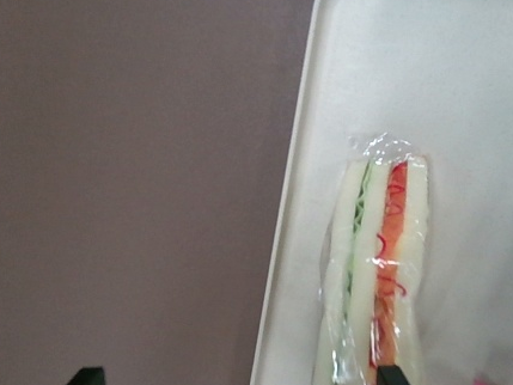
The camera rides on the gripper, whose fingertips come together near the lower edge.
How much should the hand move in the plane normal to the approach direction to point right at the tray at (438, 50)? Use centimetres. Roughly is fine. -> right by 10, then up by 13
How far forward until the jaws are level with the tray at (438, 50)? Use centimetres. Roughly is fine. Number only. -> 12
